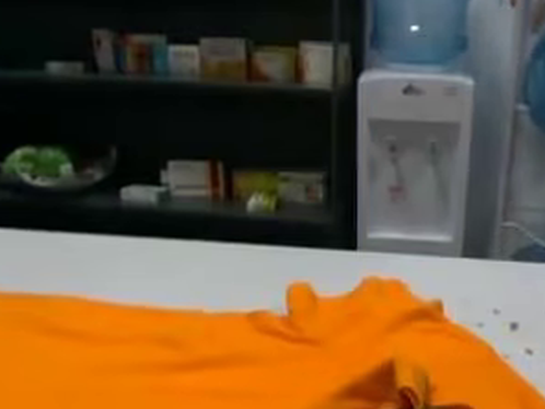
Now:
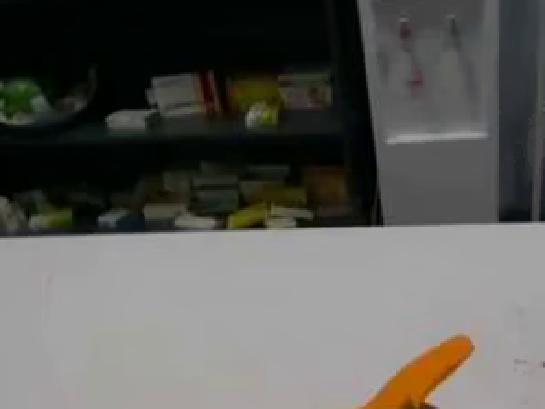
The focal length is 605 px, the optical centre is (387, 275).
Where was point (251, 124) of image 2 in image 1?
[252, 208]
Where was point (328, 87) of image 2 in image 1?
[321, 186]
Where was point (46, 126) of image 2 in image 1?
[67, 189]
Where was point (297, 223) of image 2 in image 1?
hidden
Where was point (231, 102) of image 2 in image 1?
[234, 189]
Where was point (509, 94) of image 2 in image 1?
[473, 212]
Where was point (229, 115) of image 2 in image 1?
[231, 199]
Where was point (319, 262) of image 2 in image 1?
[333, 266]
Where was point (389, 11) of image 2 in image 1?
[380, 130]
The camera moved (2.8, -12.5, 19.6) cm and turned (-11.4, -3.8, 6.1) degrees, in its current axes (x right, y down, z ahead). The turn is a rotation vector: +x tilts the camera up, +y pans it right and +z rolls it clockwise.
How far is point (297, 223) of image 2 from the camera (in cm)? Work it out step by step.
Same point in image 1: hidden, so can't triangulate
Depth by eye ≈ 178.9 cm
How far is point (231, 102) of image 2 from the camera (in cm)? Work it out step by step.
Same point in image 1: (234, 189)
Lens distortion: small
With the camera's turn undone = (234, 189) rotated by (11.4, 3.8, -6.1) degrees = (255, 79)
Disparity in x = 255 - 231 = 24 px
Pixels from centre = 255 - 387 = -132 px
Depth = (focal length × move right - pixels from centre × move ahead) / disparity = (605 × 2.8 - (-132) × 19.6) / 24 = (1694 - (-2587.2)) / 24 = 4281.2 / 24 = 178.4 cm
